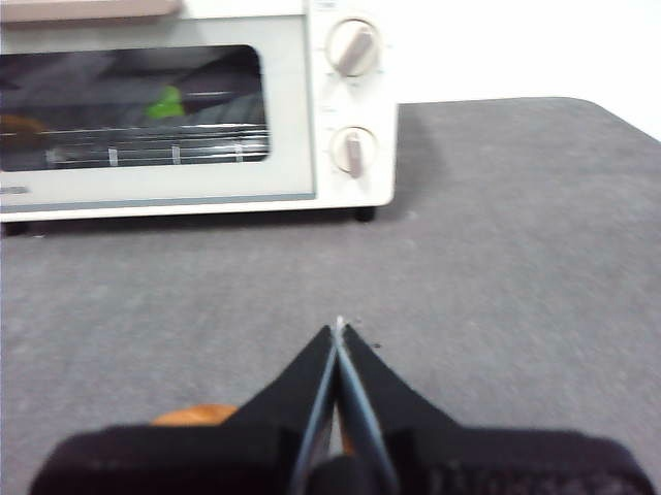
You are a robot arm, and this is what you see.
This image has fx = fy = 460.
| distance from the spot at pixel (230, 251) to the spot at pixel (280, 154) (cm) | 9.1 |
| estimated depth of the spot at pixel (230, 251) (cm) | 39.1 |
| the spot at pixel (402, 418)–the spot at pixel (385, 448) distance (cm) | 1.0 |
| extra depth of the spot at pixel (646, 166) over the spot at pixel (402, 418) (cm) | 43.4 |
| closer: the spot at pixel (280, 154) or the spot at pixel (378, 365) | spot at pixel (378, 365) |
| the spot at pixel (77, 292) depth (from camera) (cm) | 34.8 |
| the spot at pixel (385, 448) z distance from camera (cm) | 7.4 |
